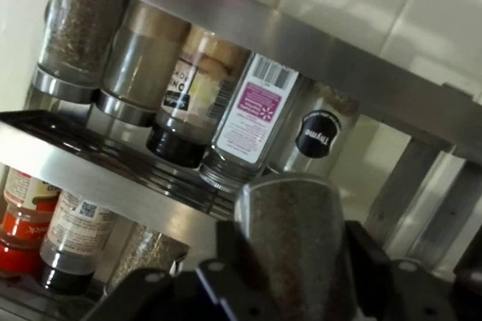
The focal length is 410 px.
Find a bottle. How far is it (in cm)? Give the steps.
Location: (236, 159)
Endpoints: (225, 115), (274, 137)
Size in the image = √((274 − 225)² + (137 − 115)²) = 54 px
True size ≈ 3.6 cm
Distance from the camera = focal length × true size / size in the image = 410 × 3.6 / 54 = 27.3 cm
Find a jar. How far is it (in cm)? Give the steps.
Location: (152, 34)
Endpoints: (111, 53), (170, 76)
Size in the image = √((170 − 111)² + (76 − 53)²) = 63 px
True size ≈ 4.3 cm
Distance from the camera = focal length × true size / size in the image = 410 × 4.3 / 63 = 28.0 cm
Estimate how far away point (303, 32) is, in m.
0.224
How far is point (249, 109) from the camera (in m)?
0.271
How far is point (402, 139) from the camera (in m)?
0.315
